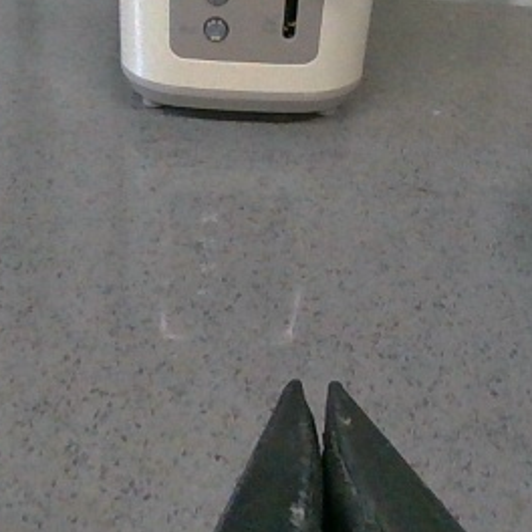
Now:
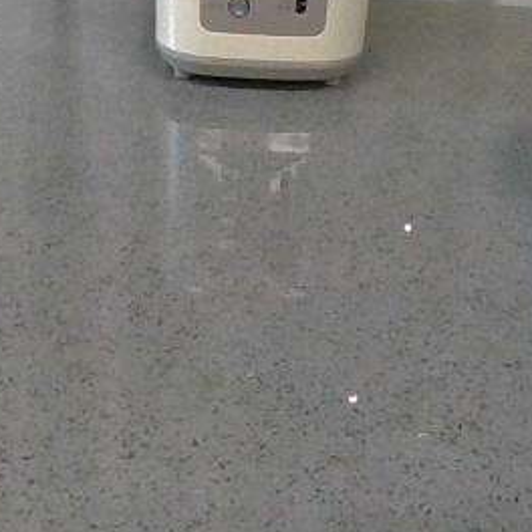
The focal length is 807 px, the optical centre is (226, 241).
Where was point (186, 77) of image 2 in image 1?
[156, 107]
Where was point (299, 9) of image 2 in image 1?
[287, 32]
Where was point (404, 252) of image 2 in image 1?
[410, 359]
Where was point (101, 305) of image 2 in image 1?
[32, 448]
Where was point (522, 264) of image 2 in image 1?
out of view
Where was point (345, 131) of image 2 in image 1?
[341, 179]
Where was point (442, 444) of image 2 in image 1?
out of view
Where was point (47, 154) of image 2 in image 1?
out of view
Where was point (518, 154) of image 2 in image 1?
out of view
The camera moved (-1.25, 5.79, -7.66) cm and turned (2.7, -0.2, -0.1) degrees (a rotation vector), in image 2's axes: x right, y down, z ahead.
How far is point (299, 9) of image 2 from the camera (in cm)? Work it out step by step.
Match in image 1: (287, 32)
Lens distortion: small
Corrected for the turn = (287, 32) rotated by (-2.7, 0.2, 0.1) degrees = (289, 72)
Shift in y = 72 - 9 = 63 px
Pixels from centre = 72 - 241 = -169 px
Depth = (focal length * move down - pixels from centre * move ahead) / shift = (807 * 5.79 - (-169) * (-7.66)) / 63 = (4672.53 - 1294.54) / 63 = 3377.99 / 63 = 53.6 cm
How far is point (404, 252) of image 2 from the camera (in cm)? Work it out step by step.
Match in image 1: (410, 359)
Lens distortion: small
Corrected for the turn = (410, 359) rotated by (-2.7, 0.2, 0.1) degrees = (414, 399)
Shift in y = 399 - 252 = 147 px
Pixels from centre = 399 - 241 = 158 px
Depth = (focal length * move down - pixels from centre * move ahead) / shift = (807 * 5.79 - 158 * (-7.66)) / 147 = (4672.53 - (-1210.28)) / 147 = 5882.81 / 147 = 40.0 cm
